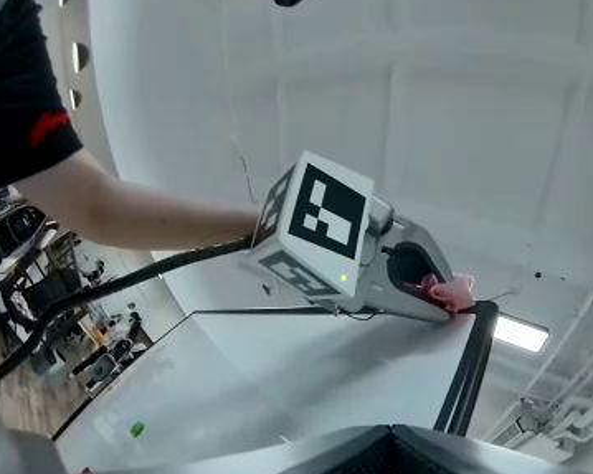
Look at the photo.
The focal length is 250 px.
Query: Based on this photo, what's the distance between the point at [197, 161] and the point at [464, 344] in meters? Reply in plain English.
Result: approx 4.39 m
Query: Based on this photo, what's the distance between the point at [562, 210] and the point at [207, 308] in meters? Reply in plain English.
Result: approx 5.08 m
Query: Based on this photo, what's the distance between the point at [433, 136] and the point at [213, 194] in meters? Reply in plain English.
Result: approx 3.41 m
